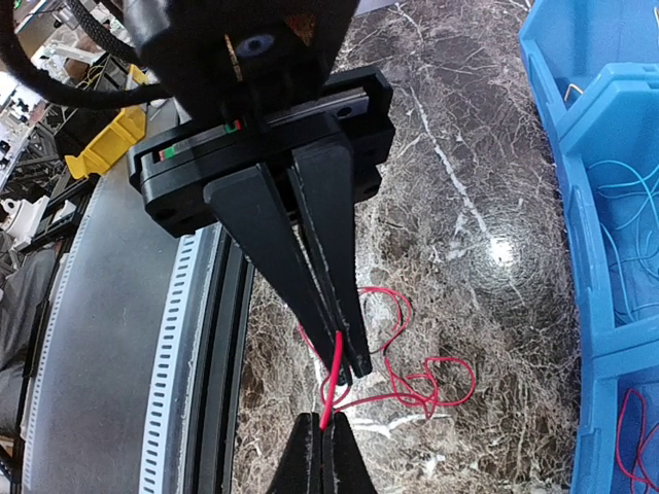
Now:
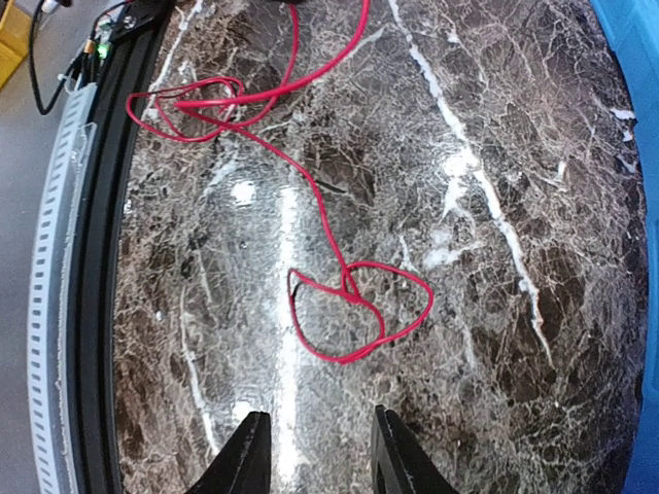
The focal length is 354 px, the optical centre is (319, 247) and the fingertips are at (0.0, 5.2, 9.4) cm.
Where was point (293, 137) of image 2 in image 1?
[372, 201]
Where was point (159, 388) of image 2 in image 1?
[282, 351]
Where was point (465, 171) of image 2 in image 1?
[466, 210]
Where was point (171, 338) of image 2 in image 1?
[295, 317]
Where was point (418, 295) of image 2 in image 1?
[444, 274]
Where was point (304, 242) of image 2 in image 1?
[381, 254]
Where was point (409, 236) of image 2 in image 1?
[437, 245]
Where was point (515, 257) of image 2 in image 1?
[496, 250]
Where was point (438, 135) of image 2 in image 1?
[451, 193]
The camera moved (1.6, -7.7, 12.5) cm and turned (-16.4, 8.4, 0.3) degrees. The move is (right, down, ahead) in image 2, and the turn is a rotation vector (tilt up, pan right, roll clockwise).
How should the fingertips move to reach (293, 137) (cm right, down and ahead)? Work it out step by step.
Same point in image 1: (372, 201)
Lens distortion: small
With the camera's turn undone = (372, 201) rotated by (16.4, -8.4, -0.3) degrees = (321, 92)
Shift in y = 92 − 137 = -45 px
Pixels from centre = 92 − 247 = -155 px
Depth = (focal length × move down − pixels from centre × move ahead) ÷ shift = (354 × (-7.7) − (-155) × 12.5) ÷ (-45) = (-2725.8 − (-1937.5)) ÷ (-45) = -788.3 ÷ (-45) = 17.5 cm
Right of the camera ≈ -1.3 cm
Down from the camera ≈ -5.7 cm
From the fingertips = (right, down, depth) − fingertips = (-1.3, -5.7, 17.5) − (0.0, 5.2, 9.4) = (-1.3, -10.9, 8.1) cm
Would the fingertips close on that exact spot? no
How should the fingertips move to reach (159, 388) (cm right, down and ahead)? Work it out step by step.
Same point in image 1: (282, 351)
Lens distortion: too large to triangulate
Estimated depth ≈ 17.8 cm
Right of the camera ≈ -9.2 cm
Down from the camera ≈ 8.1 cm
From the fingertips = (right, down, depth) − fingertips = (-9.2, 8.1, 17.8) − (0.0, 5.2, 9.4) = (-9.2, 2.9, 8.4) cm
Would the fingertips close on that exact spot? no
